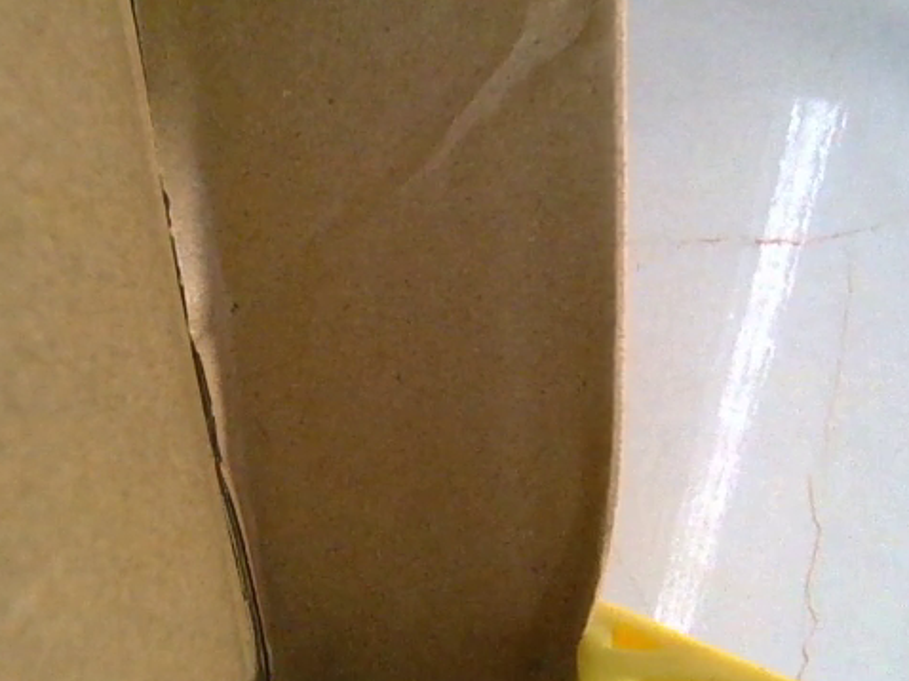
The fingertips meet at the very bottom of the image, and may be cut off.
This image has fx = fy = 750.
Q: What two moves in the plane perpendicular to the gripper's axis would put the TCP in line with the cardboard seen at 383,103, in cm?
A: left: 0.2 cm, then up: 6.4 cm
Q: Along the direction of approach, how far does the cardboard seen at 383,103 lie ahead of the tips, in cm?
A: 0.8 cm
